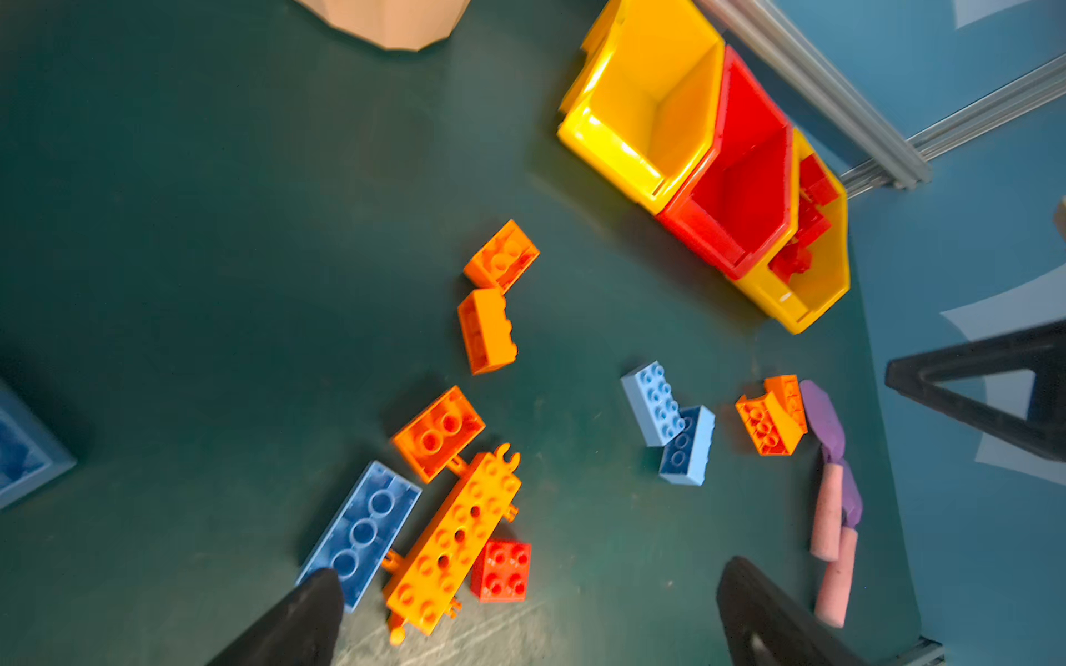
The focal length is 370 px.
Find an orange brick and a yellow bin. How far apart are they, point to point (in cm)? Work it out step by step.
Orange brick: at (483, 311), depth ≈ 24.7 cm
Yellow bin: at (638, 107), depth ≈ 40.8 cm
Offset in the image plane ≈ 27.8 cm
Depth offset = 40.8 - 24.7 = 16.1 cm
Total distance = √(offset in the image plane² + depth offset²) = √(27.8² + 16.1²) = 32.1 cm
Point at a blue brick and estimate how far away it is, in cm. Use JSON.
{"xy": [683, 468], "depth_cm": 32.2}
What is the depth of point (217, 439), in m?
0.19
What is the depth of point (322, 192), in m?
0.24
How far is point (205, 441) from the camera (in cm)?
19.1
